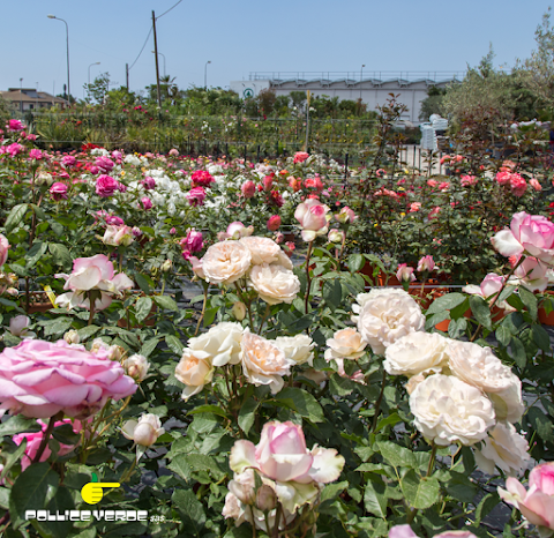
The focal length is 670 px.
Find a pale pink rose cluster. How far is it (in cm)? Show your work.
Location: (462, 397)
Edge pixels: (402, 337), (526, 461)
Span in pixels = sqrt((526 - 402)**2 + (461 - 337)**2) = 175 px
Real span ~ 17.8 cm
Depth = focal length * real span / span in pixels = 670 * 17.8 / 175 = 68.1 cm
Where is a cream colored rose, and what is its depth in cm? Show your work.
Location: (450, 411)
Edge pixels: (411, 394), (491, 426)
Span in pixels = sqrt((491 - 411)**2 + (426 - 394)**2) = 86 px
Real span ~ 8.3 cm
Depth = focal length * real span / span in pixels = 670 * 8.3 / 86 = 64.7 cm
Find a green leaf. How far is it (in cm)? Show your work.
Location: (32, 491)
Edge pixels: (12, 518), (49, 463)
Span in pixels = sqrt((49 - 12)**2 + (518 - 463)**2) = 66 px
Real span ~ 5.9 cm
Depth = focal length * real span / span in pixels = 670 * 5.9 / 66 = 59.9 cm
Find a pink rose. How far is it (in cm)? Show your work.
Location: (92, 282)
Edge pixels: (57, 298), (124, 273)
Span in pixels = sqrt((124 - 57)**2 + (298 - 273)**2) = 72 px
Real span ~ 9.5 cm
Depth = focal length * real span / span in pixels = 670 * 9.5 / 72 = 88.4 cm
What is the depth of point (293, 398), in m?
0.755
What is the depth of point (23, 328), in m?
1.027
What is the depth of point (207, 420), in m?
0.777
